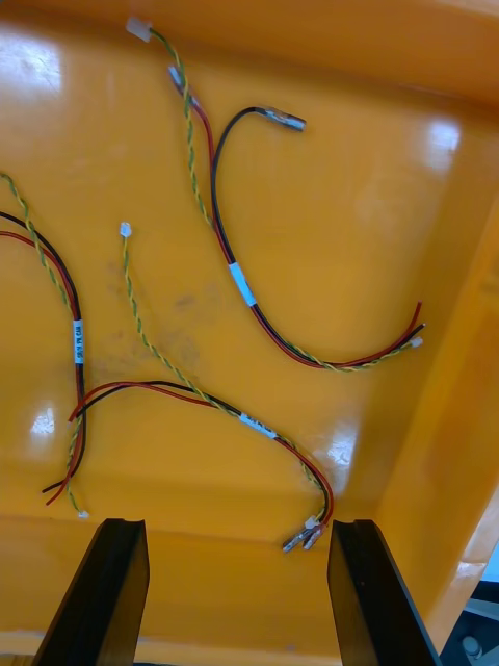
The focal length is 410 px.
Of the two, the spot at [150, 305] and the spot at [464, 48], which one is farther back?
The spot at [150, 305] lies farther out.
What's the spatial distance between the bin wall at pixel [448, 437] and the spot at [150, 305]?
Just about 16.4 cm.
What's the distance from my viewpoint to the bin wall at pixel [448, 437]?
Close to 20.6 cm.
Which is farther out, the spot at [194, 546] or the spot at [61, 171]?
the spot at [194, 546]
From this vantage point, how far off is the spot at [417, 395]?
Depth: 22.9 cm.
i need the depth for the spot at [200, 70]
The depth is 16.6 cm.
